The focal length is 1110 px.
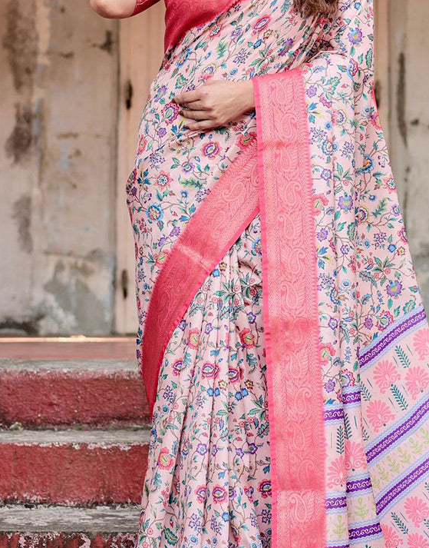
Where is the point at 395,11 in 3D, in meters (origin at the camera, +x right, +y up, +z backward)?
(0.86, 1.25, -5.24)

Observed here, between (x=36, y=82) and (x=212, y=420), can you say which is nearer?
(x=212, y=420)

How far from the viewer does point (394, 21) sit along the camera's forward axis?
17.2 feet

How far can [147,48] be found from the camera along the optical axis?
5.41 m

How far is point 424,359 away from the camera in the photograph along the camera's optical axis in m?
2.52

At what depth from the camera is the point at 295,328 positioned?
7.36 feet

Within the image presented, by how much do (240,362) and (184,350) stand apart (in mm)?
117

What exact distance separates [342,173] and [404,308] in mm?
387

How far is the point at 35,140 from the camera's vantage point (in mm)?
5382

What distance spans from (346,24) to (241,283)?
0.61 metres

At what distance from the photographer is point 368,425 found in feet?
8.27

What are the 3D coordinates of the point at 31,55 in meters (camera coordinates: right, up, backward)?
(-0.88, 1.05, -5.36)

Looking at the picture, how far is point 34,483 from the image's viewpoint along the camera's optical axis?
2.96 metres

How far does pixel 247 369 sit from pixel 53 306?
3196mm

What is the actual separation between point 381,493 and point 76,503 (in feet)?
2.80

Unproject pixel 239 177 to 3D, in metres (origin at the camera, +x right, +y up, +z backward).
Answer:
(0.05, 0.20, -2.33)

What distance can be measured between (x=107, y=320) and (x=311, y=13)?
320 cm

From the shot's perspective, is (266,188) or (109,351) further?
(109,351)

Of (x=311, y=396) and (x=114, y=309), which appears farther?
(x=114, y=309)

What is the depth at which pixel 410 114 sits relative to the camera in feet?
17.2

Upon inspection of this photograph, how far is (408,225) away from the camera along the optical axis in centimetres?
525

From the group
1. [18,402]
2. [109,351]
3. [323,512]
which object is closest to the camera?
[323,512]

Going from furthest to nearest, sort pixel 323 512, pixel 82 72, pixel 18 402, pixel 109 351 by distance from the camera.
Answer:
pixel 82 72 > pixel 109 351 > pixel 18 402 > pixel 323 512
